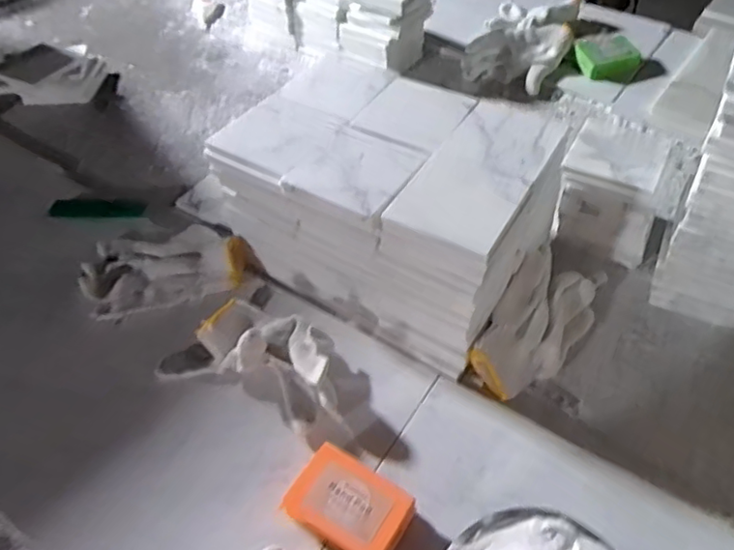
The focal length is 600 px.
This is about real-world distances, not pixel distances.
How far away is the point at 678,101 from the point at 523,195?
51.8 cm

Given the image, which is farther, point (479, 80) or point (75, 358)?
point (479, 80)

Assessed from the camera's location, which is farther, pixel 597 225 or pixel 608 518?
pixel 597 225

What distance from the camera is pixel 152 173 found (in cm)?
89.1

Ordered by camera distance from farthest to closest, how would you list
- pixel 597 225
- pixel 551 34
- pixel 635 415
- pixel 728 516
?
pixel 551 34
pixel 597 225
pixel 635 415
pixel 728 516

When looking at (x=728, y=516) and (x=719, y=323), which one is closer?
(x=728, y=516)

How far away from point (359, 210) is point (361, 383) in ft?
0.610

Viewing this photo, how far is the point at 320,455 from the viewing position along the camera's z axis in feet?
1.773

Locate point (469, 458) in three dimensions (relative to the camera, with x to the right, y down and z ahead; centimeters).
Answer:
(9.3, 16.2, 54.9)

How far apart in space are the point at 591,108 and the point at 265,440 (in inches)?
26.61

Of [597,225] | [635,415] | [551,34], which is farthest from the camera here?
[551,34]

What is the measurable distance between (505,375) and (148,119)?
0.684 m

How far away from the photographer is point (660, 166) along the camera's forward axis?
2.052ft

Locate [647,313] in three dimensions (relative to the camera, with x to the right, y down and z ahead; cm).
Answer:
(31.1, 4.3, 64.6)

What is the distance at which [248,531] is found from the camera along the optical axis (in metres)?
0.535

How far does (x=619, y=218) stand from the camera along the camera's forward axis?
65.1cm

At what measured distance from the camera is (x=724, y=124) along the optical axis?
505mm

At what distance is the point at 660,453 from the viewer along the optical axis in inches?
21.72

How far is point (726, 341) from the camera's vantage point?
0.615m

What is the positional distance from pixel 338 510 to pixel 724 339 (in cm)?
43.2

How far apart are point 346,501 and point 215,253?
33.2 centimetres

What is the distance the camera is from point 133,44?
121.0 centimetres

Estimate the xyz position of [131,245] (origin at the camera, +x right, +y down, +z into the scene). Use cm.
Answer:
(-28.0, -3.9, 76.4)
